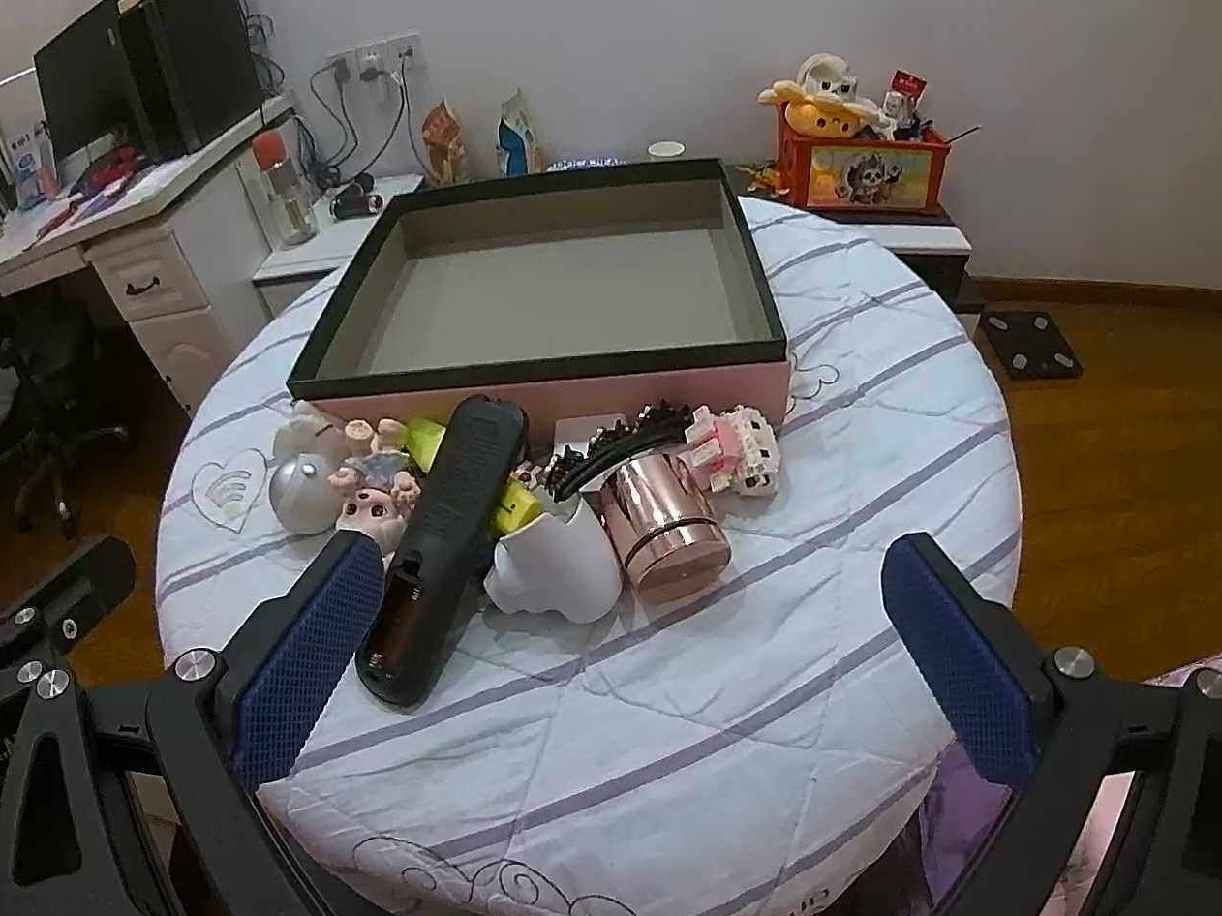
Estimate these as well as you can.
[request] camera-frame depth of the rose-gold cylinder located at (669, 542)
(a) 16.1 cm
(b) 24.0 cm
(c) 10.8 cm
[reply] b
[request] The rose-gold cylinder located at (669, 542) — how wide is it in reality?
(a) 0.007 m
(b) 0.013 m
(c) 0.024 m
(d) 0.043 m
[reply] d
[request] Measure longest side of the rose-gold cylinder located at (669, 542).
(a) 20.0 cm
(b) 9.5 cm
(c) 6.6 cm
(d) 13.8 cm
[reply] c
